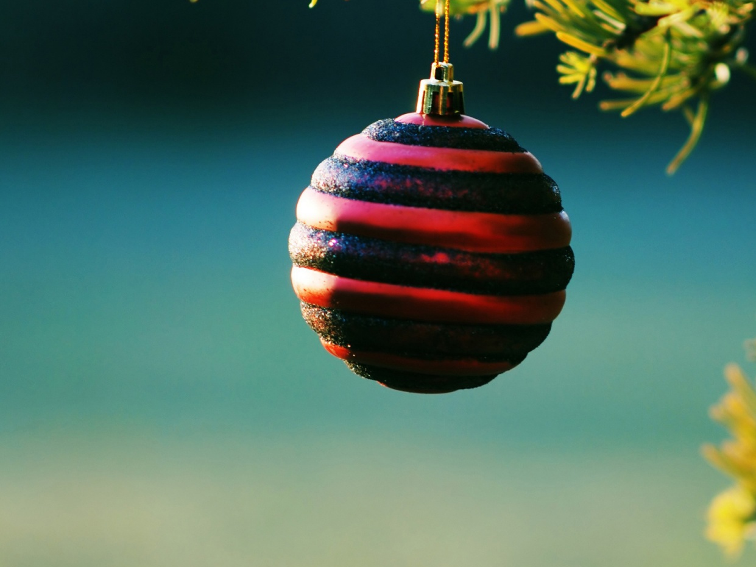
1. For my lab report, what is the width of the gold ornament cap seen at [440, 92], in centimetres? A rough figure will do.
about 1 centimetre
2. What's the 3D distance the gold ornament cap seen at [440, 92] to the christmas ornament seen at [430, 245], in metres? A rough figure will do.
about 0.05 metres
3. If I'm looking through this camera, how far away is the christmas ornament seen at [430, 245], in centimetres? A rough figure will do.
about 32 centimetres
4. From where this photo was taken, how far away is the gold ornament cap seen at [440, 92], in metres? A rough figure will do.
about 0.36 metres
